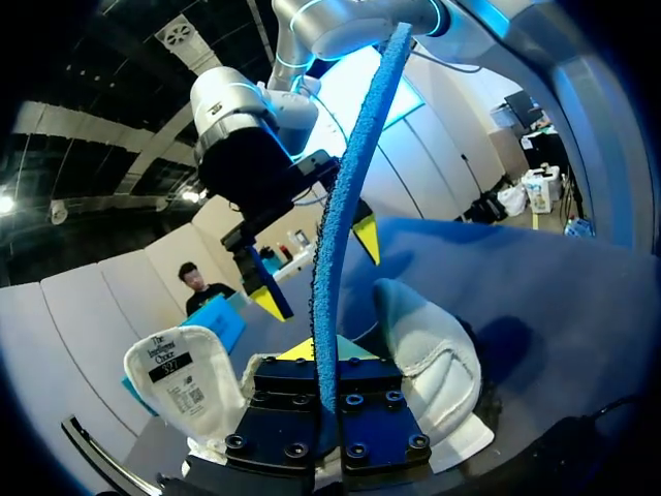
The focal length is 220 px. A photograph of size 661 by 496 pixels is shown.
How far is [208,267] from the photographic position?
8.271ft

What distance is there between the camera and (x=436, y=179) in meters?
1.989

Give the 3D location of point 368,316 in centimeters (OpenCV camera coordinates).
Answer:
(5.9, 9.5, 31.4)

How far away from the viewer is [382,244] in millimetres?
584

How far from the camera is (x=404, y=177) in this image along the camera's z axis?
2.011 metres

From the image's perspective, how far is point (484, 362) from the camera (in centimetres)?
12.8

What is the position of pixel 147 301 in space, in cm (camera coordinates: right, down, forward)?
(-192.3, 50.9, 167.8)

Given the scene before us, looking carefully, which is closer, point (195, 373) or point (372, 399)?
point (372, 399)

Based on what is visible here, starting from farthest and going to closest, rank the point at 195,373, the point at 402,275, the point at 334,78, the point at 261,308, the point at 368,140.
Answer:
the point at 334,78, the point at 261,308, the point at 402,275, the point at 195,373, the point at 368,140

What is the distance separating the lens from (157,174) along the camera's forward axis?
365.1cm

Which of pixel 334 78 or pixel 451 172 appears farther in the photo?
pixel 451 172

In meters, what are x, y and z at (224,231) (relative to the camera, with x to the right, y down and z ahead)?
(-1.319, -0.268, 2.542)

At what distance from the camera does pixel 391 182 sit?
203.1cm

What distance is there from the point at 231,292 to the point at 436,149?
2.475m

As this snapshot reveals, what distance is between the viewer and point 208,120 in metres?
0.183

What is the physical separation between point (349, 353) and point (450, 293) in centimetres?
20.2

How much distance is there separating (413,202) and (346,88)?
127.6 centimetres

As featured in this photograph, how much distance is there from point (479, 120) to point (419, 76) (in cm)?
95.2

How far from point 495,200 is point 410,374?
7.527 feet

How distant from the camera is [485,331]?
6.08 inches

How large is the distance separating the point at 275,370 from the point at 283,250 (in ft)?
6.542

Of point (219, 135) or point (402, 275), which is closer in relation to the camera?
point (219, 135)

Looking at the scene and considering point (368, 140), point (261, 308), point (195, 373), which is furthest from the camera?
point (261, 308)
